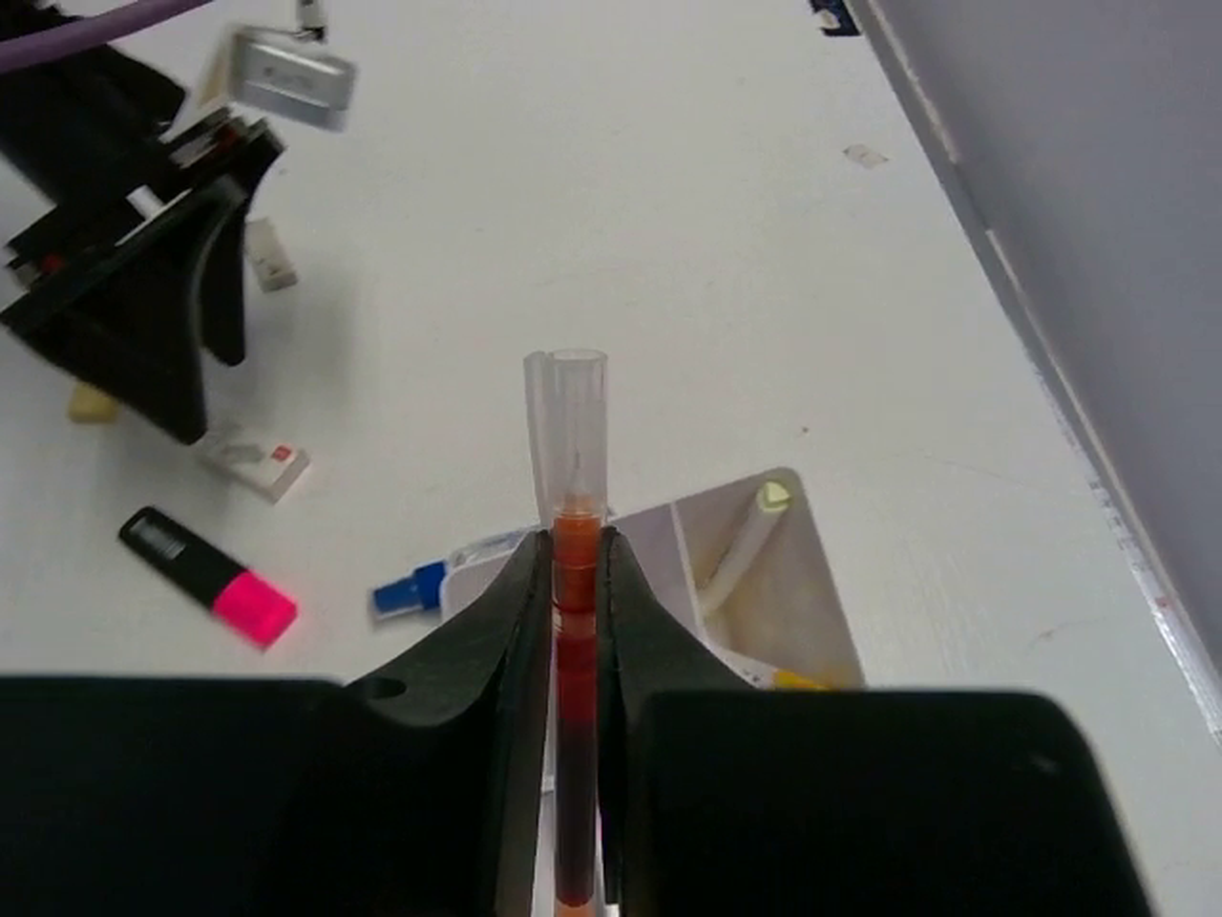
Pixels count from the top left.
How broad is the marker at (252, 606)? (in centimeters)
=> Around 2.5 centimeters.
